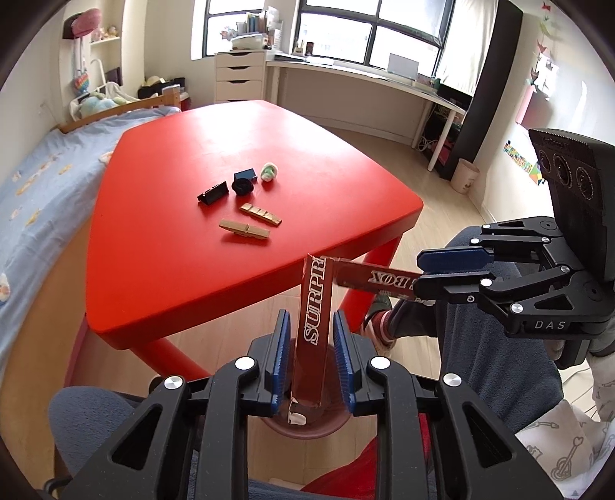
Looking at the surface at (432, 272) and the surface at (450, 379), what sits nearer the lens is the surface at (450, 379).
The surface at (220, 217) has a depth from the camera of 27.9 cm.
Looking at the surface at (231, 111) and the surface at (422, 156), the one further back is the surface at (422, 156).
The distance separating the surface at (422, 156) and the surface at (390, 229) is roughly 202.6 cm.
From the camera's viewpoint, the closer of the surface at (390, 229) and the surface at (401, 138) is the surface at (390, 229).
From the surface at (450, 379) to the surface at (401, 138) it is 238.2 cm.
